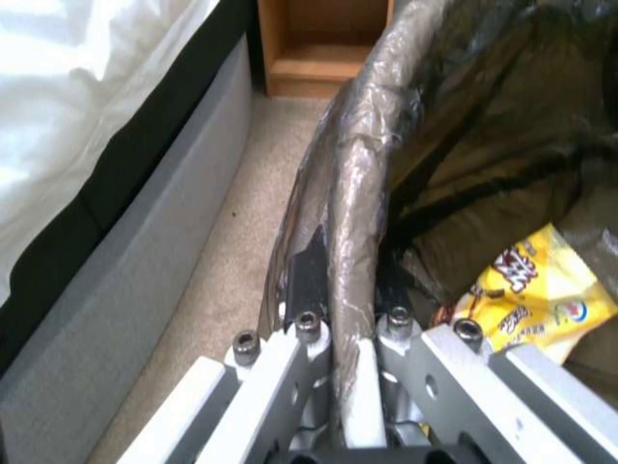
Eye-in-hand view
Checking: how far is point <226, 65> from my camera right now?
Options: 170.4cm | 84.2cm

84.2cm

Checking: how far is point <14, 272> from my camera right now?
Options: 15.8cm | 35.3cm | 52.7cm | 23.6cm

35.3cm

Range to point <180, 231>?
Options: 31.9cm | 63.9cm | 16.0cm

63.9cm

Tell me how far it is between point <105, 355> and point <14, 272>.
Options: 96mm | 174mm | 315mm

174mm

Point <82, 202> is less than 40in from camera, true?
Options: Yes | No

Yes

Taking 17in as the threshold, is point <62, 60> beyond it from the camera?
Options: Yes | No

No

